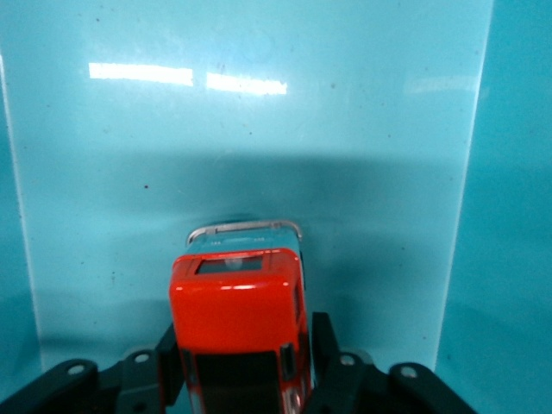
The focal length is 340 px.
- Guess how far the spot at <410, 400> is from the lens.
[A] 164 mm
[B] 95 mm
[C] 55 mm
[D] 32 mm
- B
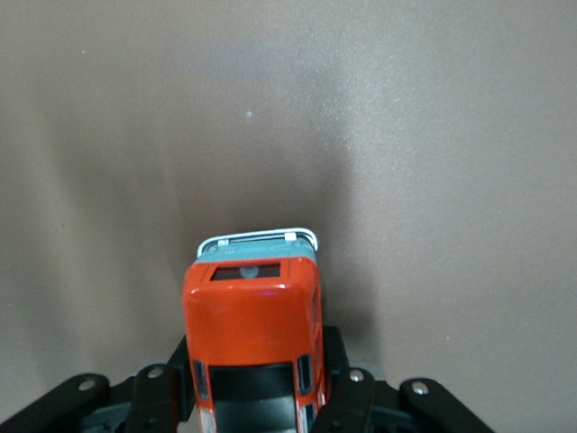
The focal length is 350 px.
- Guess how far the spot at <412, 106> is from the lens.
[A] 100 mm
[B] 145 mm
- B
